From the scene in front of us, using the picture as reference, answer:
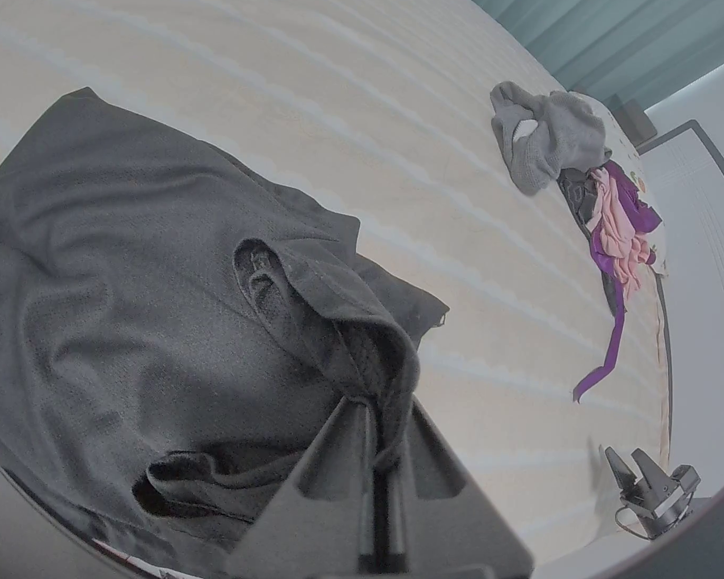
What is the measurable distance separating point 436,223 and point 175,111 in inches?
8.90

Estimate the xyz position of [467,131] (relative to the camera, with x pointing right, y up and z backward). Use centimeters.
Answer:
(13.0, 19.5, -29.2)

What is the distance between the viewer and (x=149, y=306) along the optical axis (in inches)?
4.55

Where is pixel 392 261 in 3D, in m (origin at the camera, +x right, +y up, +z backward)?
(0.022, 0.020, -0.202)

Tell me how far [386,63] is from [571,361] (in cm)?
43.5

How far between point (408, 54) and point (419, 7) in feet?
0.843

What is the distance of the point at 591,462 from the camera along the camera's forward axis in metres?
0.278

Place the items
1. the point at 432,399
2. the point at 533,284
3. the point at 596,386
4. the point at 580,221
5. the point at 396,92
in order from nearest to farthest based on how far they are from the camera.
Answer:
the point at 432,399
the point at 396,92
the point at 533,284
the point at 596,386
the point at 580,221

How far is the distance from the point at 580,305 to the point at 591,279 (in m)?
0.089

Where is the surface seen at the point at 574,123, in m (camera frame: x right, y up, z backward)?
(0.298, 0.225, -0.274)

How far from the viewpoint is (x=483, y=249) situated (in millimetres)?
252

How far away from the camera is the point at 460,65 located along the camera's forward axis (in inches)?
13.62

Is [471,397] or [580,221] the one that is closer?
[471,397]

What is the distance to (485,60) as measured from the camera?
414 millimetres

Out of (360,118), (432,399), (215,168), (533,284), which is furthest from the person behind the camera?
(533,284)

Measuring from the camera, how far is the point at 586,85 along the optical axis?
36.19 inches

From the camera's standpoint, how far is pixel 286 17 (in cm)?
20.8

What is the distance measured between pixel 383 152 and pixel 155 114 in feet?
0.601

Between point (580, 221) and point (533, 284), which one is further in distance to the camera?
point (580, 221)

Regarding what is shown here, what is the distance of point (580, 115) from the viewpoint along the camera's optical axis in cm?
27.2

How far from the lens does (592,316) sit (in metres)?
0.342

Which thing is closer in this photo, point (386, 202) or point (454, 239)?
point (386, 202)

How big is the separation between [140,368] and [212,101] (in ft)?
0.604
